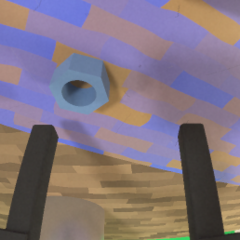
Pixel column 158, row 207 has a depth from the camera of 26.6 cm.
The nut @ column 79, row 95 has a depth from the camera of 12.2 cm.
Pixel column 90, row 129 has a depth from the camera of 15.2 cm.
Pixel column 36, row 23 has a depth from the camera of 9.7 cm.
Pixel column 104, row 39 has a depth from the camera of 10.3 cm.
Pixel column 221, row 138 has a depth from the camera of 15.8 cm.
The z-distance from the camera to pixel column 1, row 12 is 9.1 cm.
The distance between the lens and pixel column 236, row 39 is 10.0 cm.
